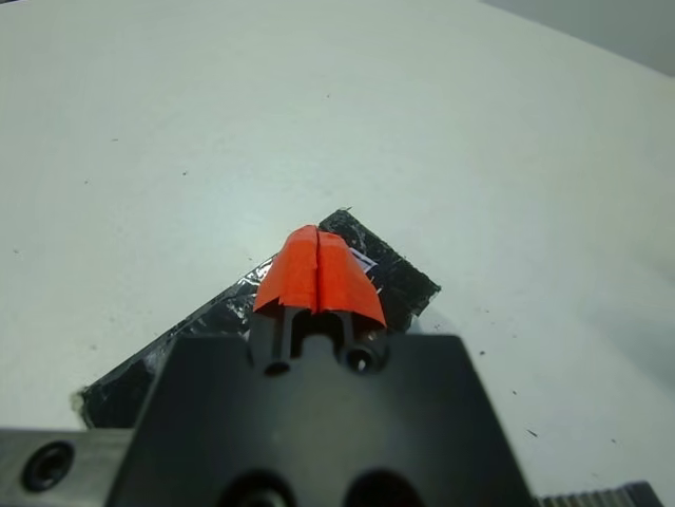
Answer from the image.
1. Estimate the distance from the camera to the point at column 620, row 209. Give it in m.
Around 0.210 m.
2. Estimate the distance from the camera to the point at column 462, row 298. Give it in m.
Around 0.150 m.
3. Estimate the distance from the camera to the point at column 138, row 204. Give it in m.
Around 0.161 m.
4. Estimate the distance from the camera to the point at column 563, row 412. Give it in m.
Around 0.124 m.
5. Estimate the distance from the camera to the point at column 512, row 400. Give it in m.
Around 0.124 m.
6. Estimate the distance from the camera to the point at column 521, row 296. Give it in m.
Around 0.155 m.
